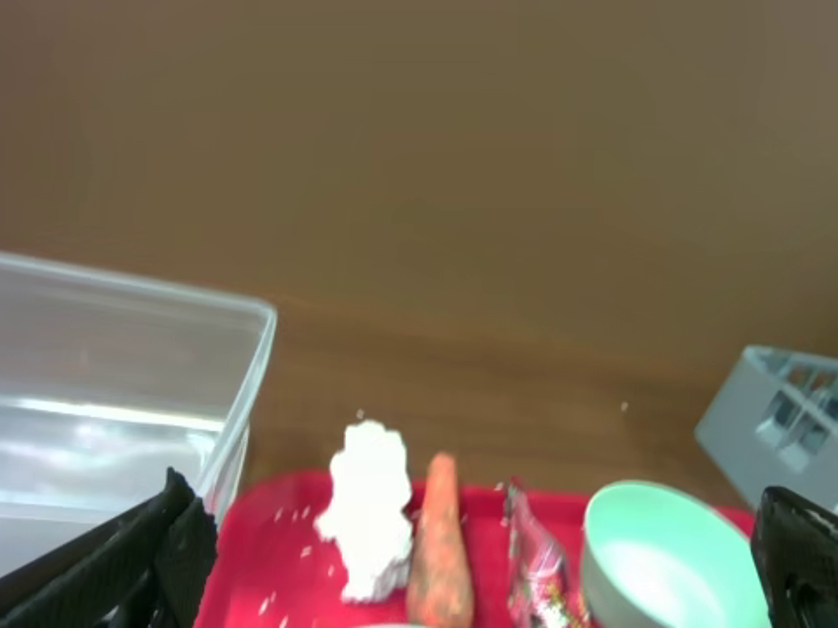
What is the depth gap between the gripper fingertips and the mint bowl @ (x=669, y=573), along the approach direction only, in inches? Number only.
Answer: 7.6
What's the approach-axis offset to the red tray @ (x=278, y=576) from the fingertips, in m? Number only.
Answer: 0.142
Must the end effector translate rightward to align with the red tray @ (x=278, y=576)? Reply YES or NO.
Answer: NO.
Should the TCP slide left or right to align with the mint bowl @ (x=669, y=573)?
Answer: right
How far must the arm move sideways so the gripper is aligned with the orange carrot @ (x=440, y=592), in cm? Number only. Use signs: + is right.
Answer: -2.1
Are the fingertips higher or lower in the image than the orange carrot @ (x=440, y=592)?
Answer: Higher.
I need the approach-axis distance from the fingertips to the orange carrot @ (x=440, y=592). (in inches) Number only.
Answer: 4.9
